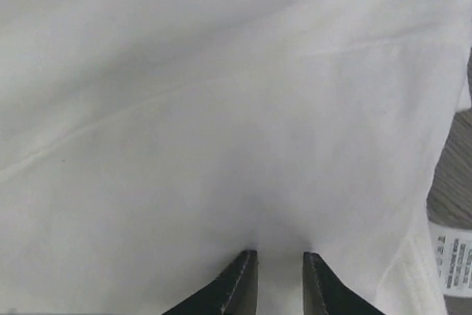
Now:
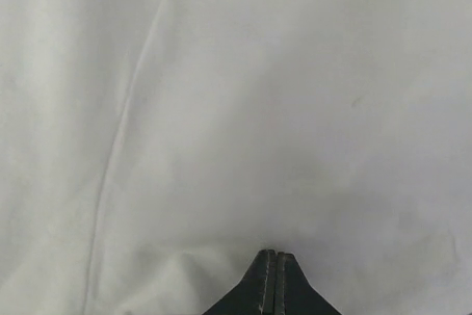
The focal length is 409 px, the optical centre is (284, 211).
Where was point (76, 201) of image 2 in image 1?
out of view
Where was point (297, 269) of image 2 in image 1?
on the gripper
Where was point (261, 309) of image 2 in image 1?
on the gripper
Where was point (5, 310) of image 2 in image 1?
out of view
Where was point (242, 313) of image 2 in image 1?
on the gripper
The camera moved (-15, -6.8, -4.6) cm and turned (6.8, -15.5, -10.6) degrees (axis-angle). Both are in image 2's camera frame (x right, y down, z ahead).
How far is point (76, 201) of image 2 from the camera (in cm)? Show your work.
In image 1: out of view, so can't triangulate
Depth by eye ≈ 14.2 cm
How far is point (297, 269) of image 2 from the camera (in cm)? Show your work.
In image 1: it moves with the camera, so can't triangulate
Depth by eye ≈ 12.1 cm
